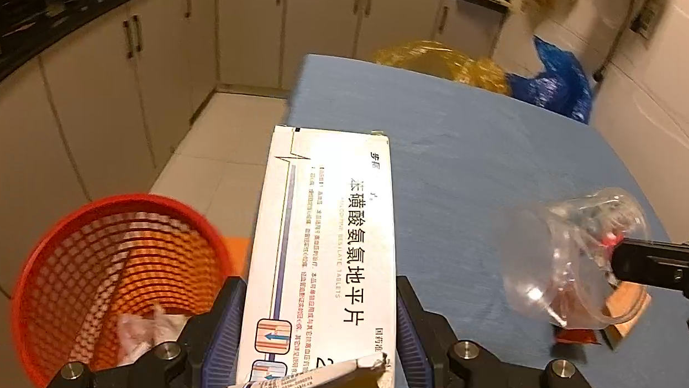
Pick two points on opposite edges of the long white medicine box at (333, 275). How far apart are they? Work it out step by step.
Actual size ≈ 4.8 cm
Opposite edges: (248, 270), (396, 280)
Size in the image = √((396 − 248)² + (280 − 270)²) = 148 px
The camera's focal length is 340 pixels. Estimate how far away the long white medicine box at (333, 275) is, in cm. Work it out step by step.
Distance from the camera = focal length × actual size ÷ size in the image = 340 × 4.8 ÷ 148 = 11.0 cm
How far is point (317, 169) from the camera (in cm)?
13.2
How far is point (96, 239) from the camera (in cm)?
28.6
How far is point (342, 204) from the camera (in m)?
0.123
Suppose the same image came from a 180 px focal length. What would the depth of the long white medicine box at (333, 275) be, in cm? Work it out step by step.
Distance from the camera = focal length × actual size ÷ size in the image = 180 × 4.8 ÷ 148 = 5.8 cm
